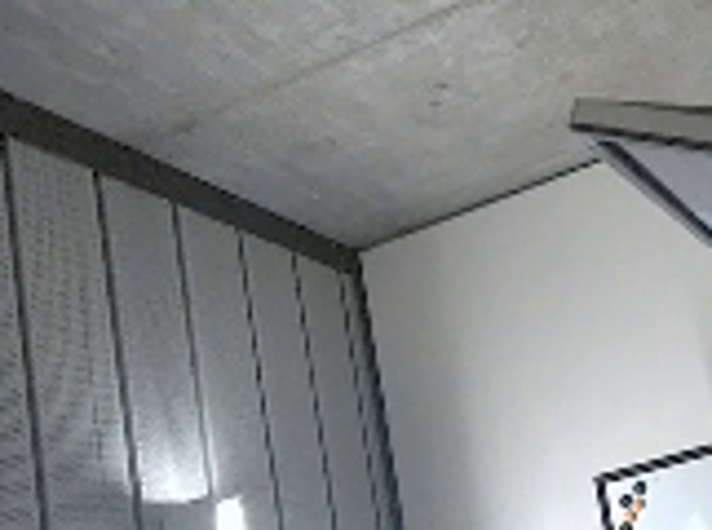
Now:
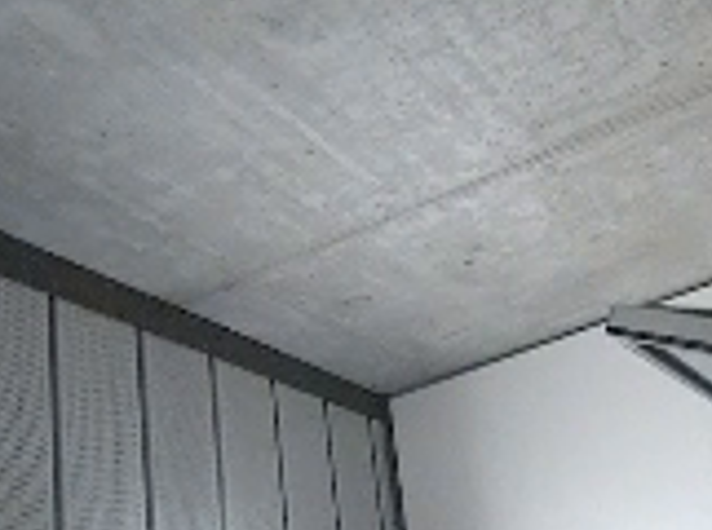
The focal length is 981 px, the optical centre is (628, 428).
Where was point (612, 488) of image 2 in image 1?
[586, 337]
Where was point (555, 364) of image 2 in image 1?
[526, 214]
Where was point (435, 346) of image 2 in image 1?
[404, 195]
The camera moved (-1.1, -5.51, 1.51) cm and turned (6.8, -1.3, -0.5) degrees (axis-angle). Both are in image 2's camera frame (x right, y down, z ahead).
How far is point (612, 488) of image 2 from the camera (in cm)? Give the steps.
Same point in image 1: (586, 337)
Lens distortion: small, but non-square pixels can throw off triangulation
Depth by eye ~ 247.8 cm
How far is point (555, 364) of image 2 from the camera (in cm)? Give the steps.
Same point in image 1: (526, 214)
Lens distortion: small, but non-square pixels can throw off triangulation
Depth by eye ~ 260.5 cm
